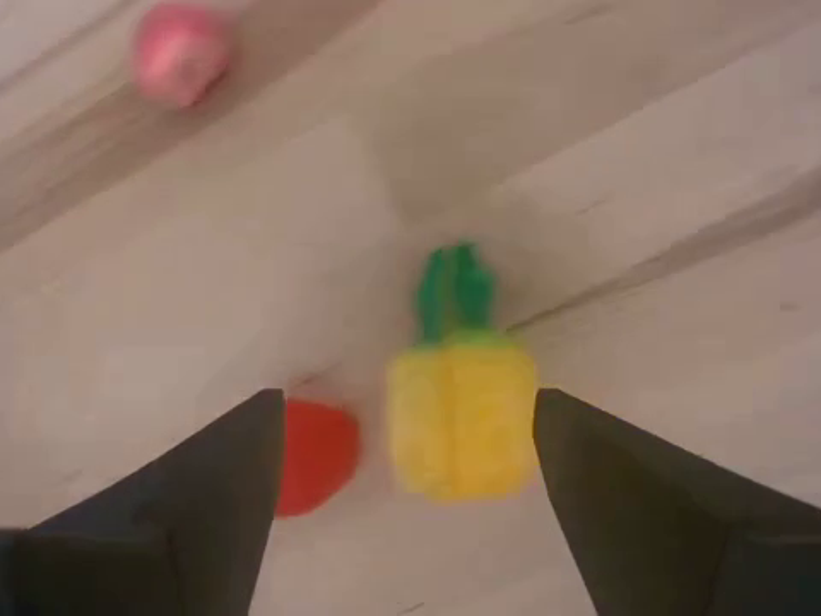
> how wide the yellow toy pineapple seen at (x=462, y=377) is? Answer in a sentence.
The yellow toy pineapple seen at (x=462, y=377) measures 44 mm across.
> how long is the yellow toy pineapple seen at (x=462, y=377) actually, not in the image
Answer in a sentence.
The object referred to as the yellow toy pineapple seen at (x=462, y=377) is roughly 78 mm long.
